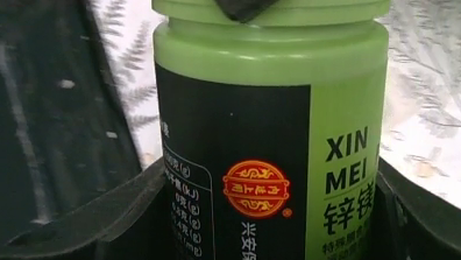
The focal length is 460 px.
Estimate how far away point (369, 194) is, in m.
0.10
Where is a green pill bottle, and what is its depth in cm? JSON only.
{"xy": [270, 103], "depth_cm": 7.8}
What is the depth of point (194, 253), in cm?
9.5
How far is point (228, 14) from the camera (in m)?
0.07
